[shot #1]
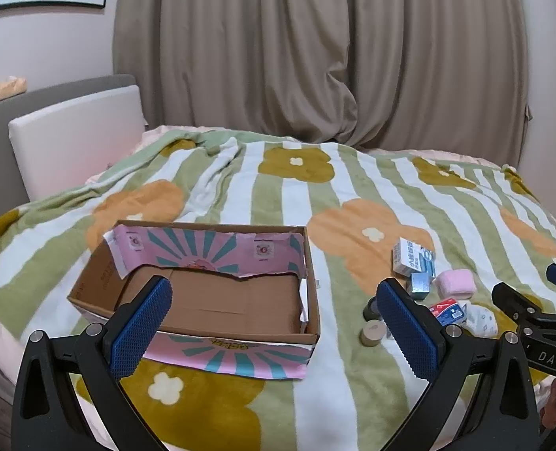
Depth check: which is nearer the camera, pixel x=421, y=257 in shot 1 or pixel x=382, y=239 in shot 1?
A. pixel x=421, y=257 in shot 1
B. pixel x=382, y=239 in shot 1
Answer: A. pixel x=421, y=257 in shot 1
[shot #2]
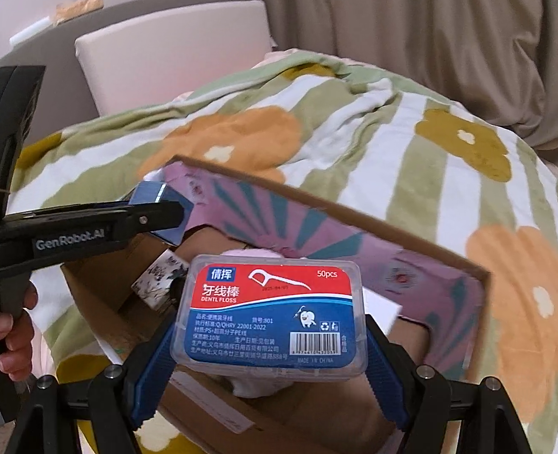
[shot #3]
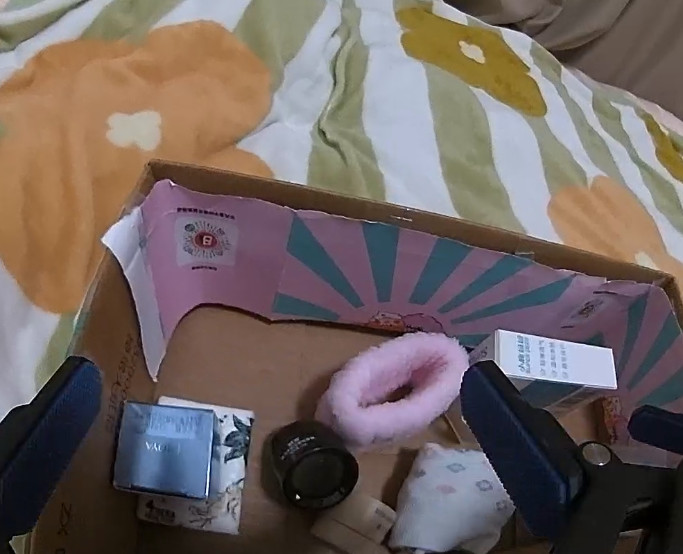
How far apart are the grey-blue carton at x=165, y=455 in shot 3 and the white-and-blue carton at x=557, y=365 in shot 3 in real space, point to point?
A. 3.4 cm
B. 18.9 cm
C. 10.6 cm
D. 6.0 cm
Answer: B. 18.9 cm
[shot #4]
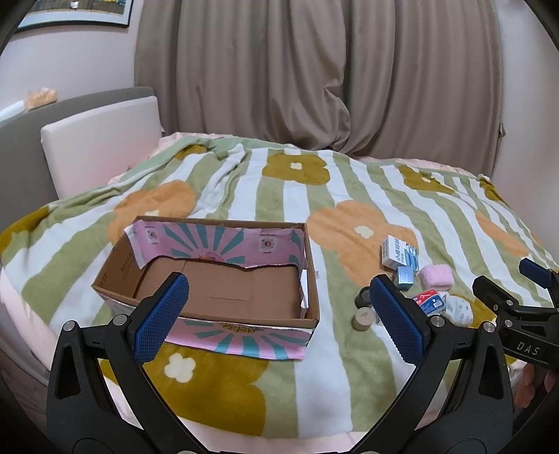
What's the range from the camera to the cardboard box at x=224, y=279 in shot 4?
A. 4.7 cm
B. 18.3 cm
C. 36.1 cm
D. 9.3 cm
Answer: C. 36.1 cm
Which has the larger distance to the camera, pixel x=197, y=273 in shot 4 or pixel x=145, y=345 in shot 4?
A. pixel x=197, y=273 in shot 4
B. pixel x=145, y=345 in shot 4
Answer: A. pixel x=197, y=273 in shot 4
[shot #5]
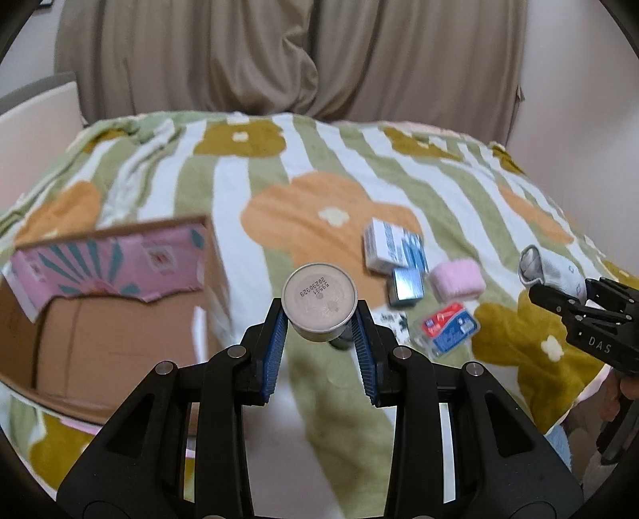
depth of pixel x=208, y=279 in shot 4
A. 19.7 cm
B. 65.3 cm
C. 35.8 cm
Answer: C. 35.8 cm
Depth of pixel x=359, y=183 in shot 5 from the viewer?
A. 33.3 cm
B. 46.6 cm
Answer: B. 46.6 cm
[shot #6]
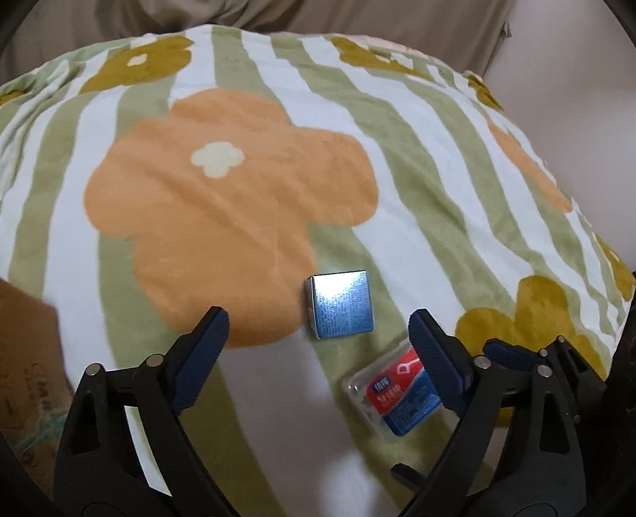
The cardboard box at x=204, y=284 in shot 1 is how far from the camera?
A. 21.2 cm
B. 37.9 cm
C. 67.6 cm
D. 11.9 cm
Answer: B. 37.9 cm
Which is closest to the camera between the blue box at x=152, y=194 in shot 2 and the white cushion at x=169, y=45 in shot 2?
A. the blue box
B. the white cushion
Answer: A. the blue box
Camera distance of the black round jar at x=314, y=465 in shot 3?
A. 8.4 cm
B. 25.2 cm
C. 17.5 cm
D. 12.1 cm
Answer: C. 17.5 cm
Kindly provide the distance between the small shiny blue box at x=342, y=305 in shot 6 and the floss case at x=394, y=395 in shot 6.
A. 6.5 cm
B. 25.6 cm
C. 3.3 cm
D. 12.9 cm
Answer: A. 6.5 cm
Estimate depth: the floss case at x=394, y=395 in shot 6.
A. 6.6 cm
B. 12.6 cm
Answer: B. 12.6 cm
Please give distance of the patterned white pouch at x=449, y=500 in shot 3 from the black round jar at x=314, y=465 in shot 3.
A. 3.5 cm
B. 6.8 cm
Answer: B. 6.8 cm
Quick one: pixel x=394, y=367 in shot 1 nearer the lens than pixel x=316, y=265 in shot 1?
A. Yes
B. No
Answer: A. Yes
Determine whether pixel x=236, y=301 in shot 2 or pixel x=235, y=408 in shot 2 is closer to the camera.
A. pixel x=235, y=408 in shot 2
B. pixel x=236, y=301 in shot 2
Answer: B. pixel x=236, y=301 in shot 2
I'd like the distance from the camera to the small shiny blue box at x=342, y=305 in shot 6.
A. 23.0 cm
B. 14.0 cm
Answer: B. 14.0 cm
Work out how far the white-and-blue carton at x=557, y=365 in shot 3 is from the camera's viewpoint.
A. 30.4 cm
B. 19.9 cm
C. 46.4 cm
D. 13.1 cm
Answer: B. 19.9 cm
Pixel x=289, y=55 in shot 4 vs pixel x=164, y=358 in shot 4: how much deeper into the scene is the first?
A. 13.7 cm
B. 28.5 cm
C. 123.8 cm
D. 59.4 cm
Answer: D. 59.4 cm
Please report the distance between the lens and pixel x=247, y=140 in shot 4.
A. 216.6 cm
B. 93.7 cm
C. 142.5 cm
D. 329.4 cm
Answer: B. 93.7 cm
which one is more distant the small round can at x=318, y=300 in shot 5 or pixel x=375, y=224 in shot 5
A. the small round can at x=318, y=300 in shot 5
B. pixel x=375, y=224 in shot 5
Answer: B. pixel x=375, y=224 in shot 5
